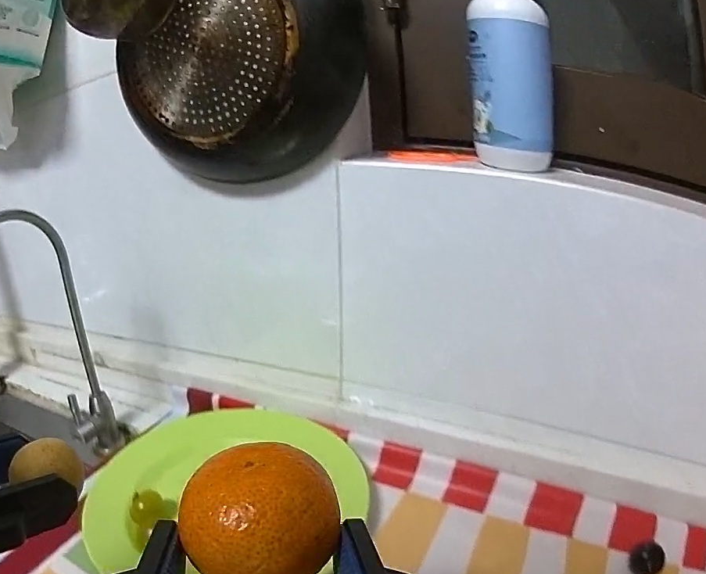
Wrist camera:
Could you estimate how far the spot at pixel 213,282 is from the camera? 43.6 cm
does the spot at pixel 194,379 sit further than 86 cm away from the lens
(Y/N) N
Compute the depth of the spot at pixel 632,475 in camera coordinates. 32.0 cm
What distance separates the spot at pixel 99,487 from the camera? 31.7 cm
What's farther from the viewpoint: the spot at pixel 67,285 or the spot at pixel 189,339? The spot at pixel 189,339
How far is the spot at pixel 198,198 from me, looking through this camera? 41.2 cm
